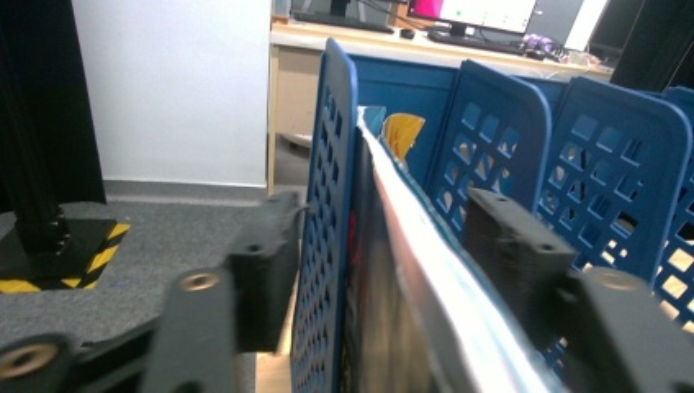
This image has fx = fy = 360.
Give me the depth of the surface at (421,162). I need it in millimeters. Roughly 238 mm
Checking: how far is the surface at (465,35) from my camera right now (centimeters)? Roughly 185.1 cm
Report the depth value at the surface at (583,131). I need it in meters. Roughly 0.223 m
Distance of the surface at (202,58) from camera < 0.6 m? No
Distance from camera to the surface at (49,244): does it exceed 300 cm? No
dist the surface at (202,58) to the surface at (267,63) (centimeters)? Roughly 23.2 cm
